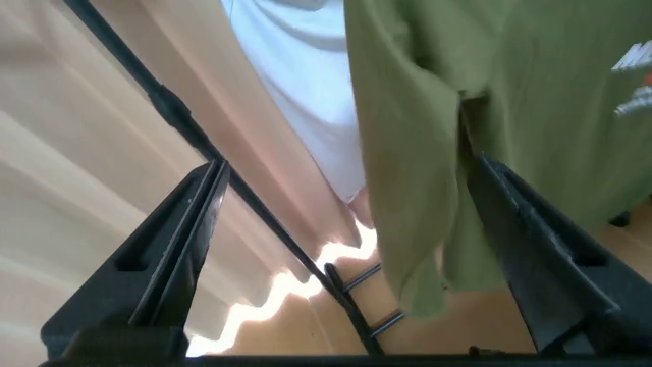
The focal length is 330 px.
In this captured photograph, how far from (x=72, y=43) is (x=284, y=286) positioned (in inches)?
35.45

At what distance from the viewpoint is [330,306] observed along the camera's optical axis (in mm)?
1085

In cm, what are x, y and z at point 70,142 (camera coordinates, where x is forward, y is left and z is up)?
(57.5, 42.8, 7.2)

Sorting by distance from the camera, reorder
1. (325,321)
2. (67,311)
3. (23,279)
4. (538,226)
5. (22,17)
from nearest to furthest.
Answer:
1. (67,311)
2. (538,226)
3. (22,17)
4. (23,279)
5. (325,321)

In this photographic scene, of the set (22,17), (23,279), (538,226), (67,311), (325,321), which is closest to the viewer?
(67,311)

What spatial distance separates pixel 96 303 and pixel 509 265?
137 mm

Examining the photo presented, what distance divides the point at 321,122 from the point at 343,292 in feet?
2.216

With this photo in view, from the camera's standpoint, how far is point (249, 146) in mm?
807

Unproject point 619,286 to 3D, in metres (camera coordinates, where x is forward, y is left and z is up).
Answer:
(0.090, -0.081, -0.028)

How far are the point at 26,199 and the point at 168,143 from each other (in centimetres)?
26.9

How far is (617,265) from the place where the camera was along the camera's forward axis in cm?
9.6

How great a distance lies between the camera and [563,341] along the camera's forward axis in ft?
0.321

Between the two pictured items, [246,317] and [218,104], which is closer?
[218,104]

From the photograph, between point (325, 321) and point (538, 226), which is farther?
point (325, 321)

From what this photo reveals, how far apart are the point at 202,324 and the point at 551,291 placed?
113.5cm

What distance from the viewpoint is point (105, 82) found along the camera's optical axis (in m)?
0.574

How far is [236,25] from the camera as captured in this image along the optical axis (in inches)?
21.11

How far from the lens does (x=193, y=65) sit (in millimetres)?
644

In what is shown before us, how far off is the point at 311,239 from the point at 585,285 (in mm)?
1028

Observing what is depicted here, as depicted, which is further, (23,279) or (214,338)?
(214,338)

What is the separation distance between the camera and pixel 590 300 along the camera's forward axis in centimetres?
8.8

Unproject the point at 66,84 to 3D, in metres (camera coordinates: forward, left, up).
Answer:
(0.562, 0.424, 0.168)

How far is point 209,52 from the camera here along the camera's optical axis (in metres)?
0.617
